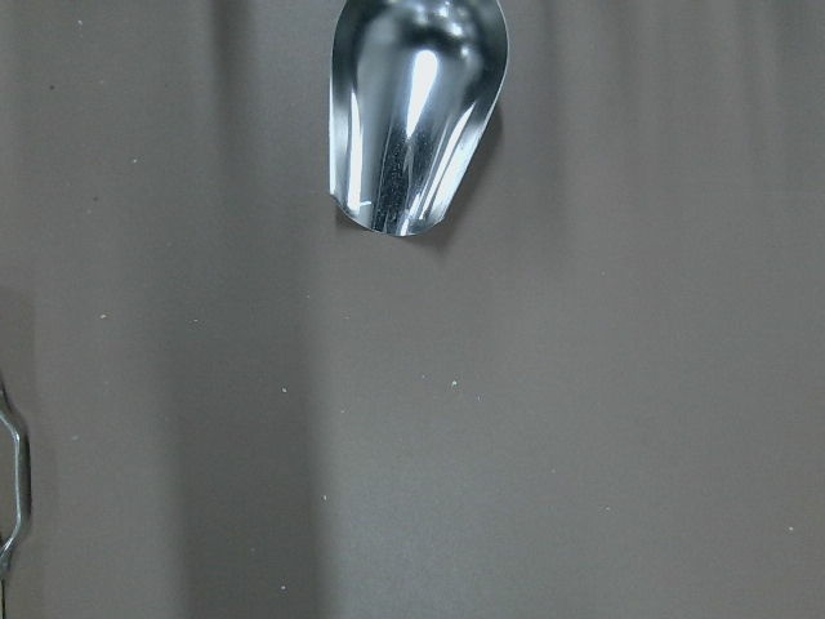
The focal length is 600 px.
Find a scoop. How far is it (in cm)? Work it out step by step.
Pixel: (419, 65)
Opposite edges: (330, 117), (489, 117)
Span in pixels = 489 − 330 = 159 px
True span ≈ 8.9 cm
Distance = focal length × true span / span in pixels = 600 × 8.9 / 159 = 33.6 cm
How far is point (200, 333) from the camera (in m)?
0.36
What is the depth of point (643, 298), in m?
0.36
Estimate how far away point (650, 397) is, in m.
0.36
